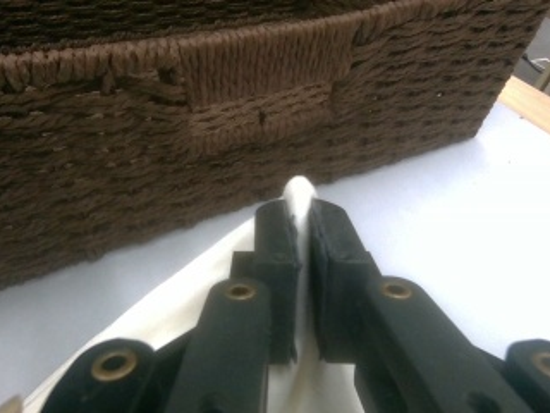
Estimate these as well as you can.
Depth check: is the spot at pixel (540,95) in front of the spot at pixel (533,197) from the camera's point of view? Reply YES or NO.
NO
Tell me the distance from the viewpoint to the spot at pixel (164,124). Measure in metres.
0.159
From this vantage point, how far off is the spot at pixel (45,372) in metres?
0.164
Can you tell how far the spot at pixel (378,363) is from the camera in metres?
0.067
